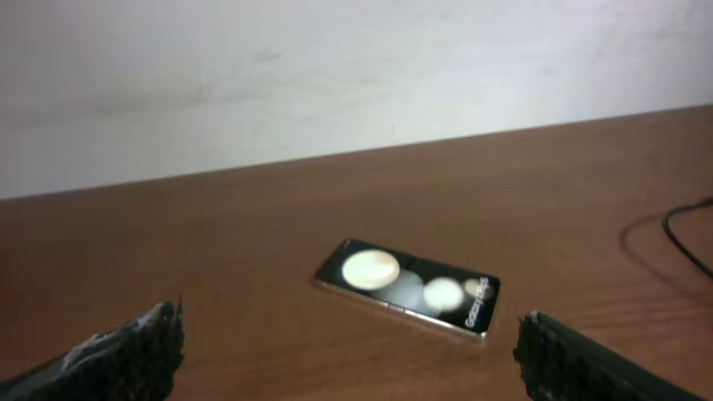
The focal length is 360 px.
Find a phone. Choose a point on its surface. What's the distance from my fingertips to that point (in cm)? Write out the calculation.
Where the fingertips would meet: pixel (353, 329), depth ≈ 9.5 cm
Phone: pixel (403, 289), depth ≈ 33.2 cm
Ahead = object depth − fingertip depth = 33.2 − 9.5 = 23.7 cm
Right of the fingertips ≈ 4.4 cm
Down from the fingertips ≈ 4.7 cm
Total distance = √(ahead² + right² + down²) = √(23.7² + 4.4² + 4.7²) = 24.6 cm
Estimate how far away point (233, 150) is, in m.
0.601
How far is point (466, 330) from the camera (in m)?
0.286
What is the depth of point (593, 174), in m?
0.489
